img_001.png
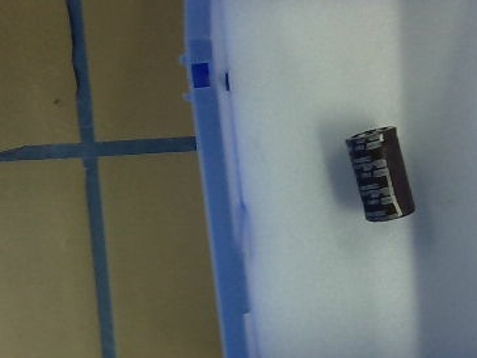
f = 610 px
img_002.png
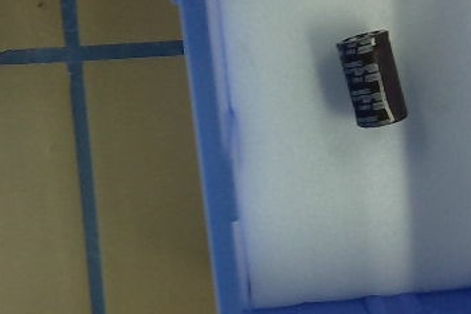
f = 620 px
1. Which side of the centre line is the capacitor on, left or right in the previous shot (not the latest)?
Right
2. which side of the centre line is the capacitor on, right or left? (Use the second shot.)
Right
